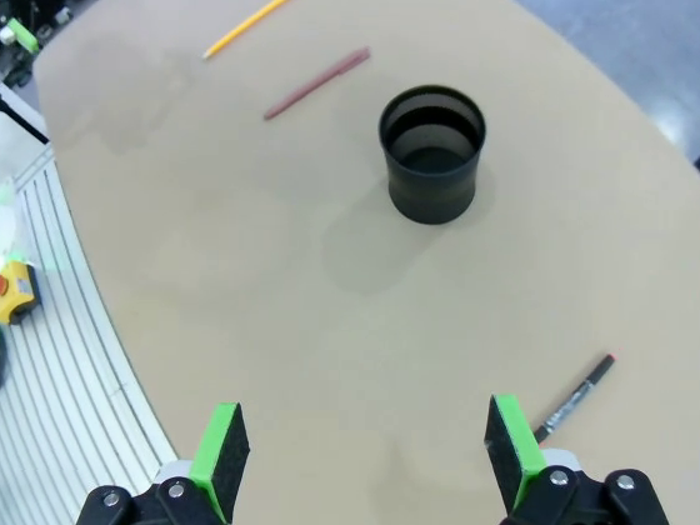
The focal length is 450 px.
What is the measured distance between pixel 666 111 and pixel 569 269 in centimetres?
156.9

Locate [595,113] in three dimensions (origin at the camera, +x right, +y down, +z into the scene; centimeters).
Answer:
(26.0, -16.2, 41.8)

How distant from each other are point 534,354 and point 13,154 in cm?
209.0

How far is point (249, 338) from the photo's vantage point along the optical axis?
1.354ft

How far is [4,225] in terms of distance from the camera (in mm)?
660

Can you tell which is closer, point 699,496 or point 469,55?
point 699,496

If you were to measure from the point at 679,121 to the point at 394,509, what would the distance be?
1.785 m

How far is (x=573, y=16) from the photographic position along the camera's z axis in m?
1.584

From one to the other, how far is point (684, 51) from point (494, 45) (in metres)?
1.781

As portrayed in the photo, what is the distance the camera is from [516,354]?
367 mm

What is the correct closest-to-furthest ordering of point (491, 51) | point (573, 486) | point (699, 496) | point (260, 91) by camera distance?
point (573, 486) → point (699, 496) → point (491, 51) → point (260, 91)

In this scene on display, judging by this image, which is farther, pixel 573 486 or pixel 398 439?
pixel 398 439

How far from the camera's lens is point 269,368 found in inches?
15.82

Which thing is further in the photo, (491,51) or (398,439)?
(491,51)

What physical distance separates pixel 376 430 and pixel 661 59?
197.3 cm

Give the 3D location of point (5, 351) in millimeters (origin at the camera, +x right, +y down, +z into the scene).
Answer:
(-606, 150, 623)

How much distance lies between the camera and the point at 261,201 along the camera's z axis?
45.2 cm

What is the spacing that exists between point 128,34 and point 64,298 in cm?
42.5

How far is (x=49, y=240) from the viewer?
668 millimetres

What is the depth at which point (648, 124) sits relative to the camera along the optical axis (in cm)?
40.4

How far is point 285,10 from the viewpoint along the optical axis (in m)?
0.532

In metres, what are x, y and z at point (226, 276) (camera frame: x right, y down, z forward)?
(-0.121, 0.014, 0.435)

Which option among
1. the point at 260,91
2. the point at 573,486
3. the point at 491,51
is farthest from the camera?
the point at 260,91
